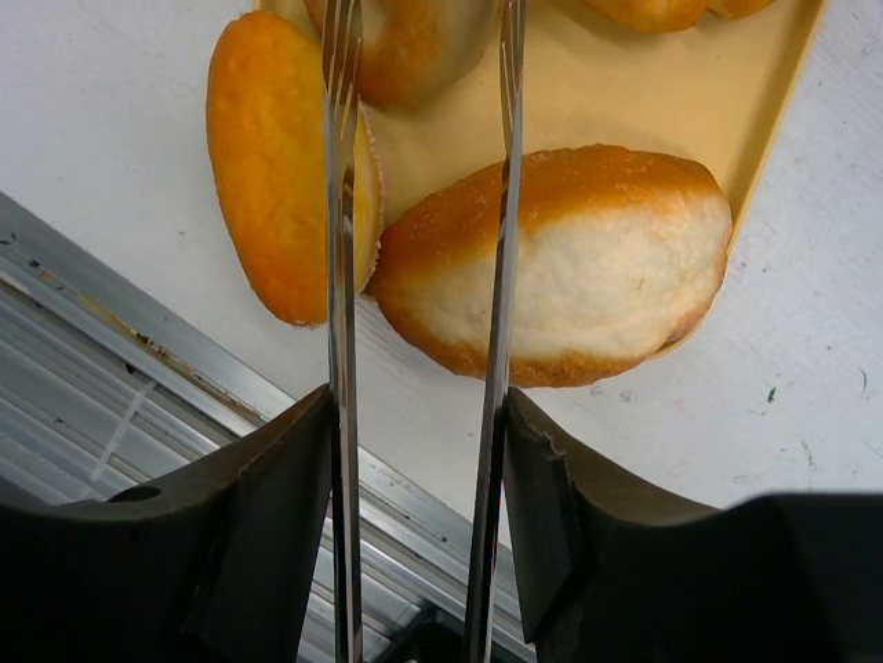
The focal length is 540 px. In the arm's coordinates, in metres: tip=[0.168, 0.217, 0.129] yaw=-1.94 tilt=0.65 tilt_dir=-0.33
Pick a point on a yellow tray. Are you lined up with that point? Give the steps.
Yellow tray: pixel (700, 93)
Spot straight below the gripper: (430, 344)
Error right in the picture ≈ 0.114 m
Error up in the picture ≈ 0.101 m
Picture right, in the arm's axes = (cos(yaw), sin(yaw)) = (cos(-1.94), sin(-1.94)) = (-0.361, -0.933)
Picture up, in the arm's axes = (-sin(yaw), cos(yaw)) = (0.933, -0.361)
Move = error right * picture right + error up * picture up = 0.114 * (-0.361, -0.933) + 0.101 * (0.933, -0.361) = (0.053, -0.143) m
Target = tip + move = (0.168, 0.217) + (0.053, -0.143) = (0.221, 0.074) m
Distance to move = sqrt(0.053^2 + (-0.143)^2) = 0.153 m
Lined up (within 0.02 m)? 0.153 >= 0.02, so no
